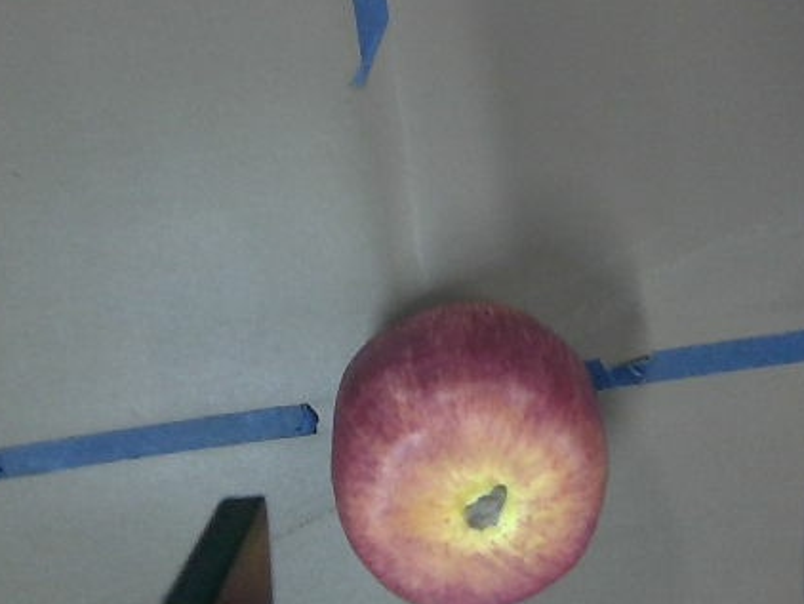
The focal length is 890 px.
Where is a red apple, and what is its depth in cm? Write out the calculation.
Position in the image: (469, 441)
Edges: (332, 458), (606, 458)
Span in pixels = 606 - 332 = 274 px
True span: about 6.9 cm
Depth = focal length * true span / span in pixels = 890 * 6.9 / 274 = 22.4 cm
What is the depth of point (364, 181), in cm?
27.0
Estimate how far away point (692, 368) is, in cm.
27.4
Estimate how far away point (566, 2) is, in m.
0.265
